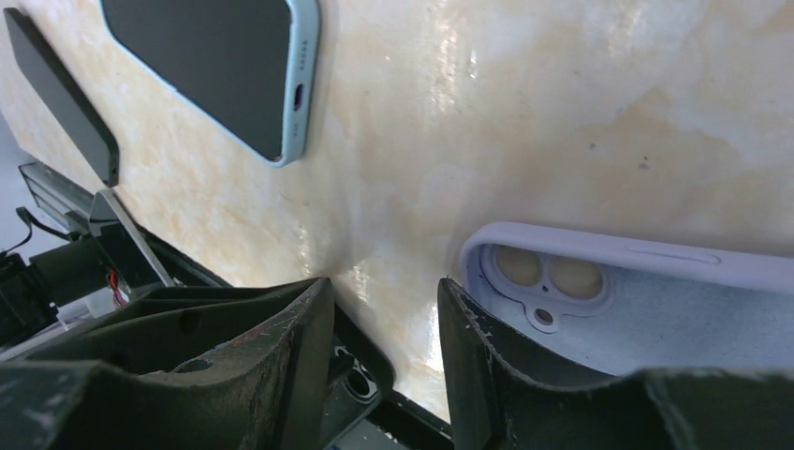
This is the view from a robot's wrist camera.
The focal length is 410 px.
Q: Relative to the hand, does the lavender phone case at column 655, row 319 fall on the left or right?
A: The answer is right.
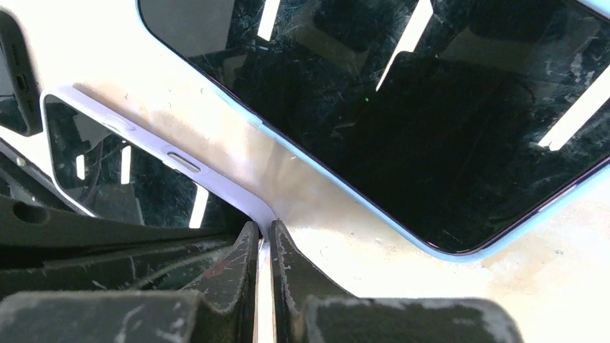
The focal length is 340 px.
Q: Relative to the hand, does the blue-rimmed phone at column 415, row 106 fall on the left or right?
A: The answer is right.
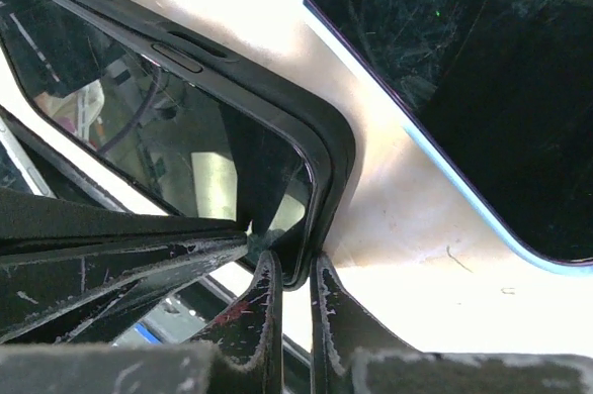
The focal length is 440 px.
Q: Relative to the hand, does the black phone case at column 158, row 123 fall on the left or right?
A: The answer is left.
